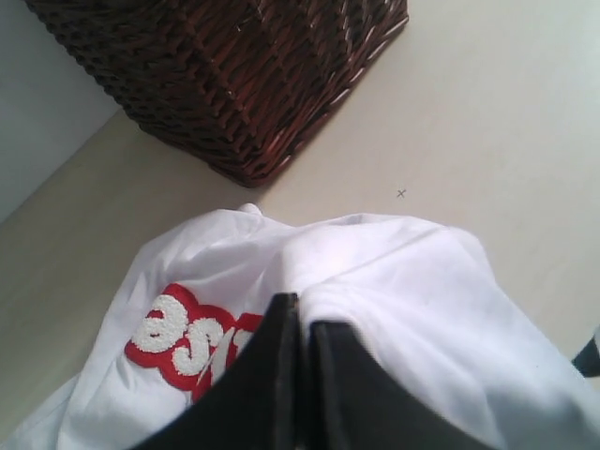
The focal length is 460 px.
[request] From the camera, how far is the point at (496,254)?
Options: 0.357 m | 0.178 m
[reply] 0.357 m
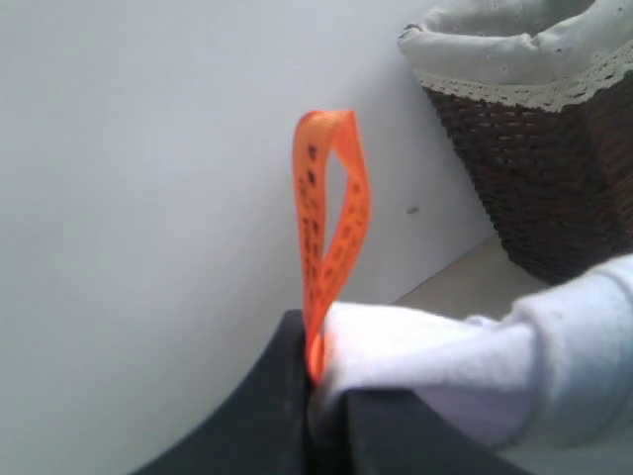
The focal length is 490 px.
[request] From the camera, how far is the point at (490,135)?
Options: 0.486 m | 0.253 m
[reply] 0.486 m
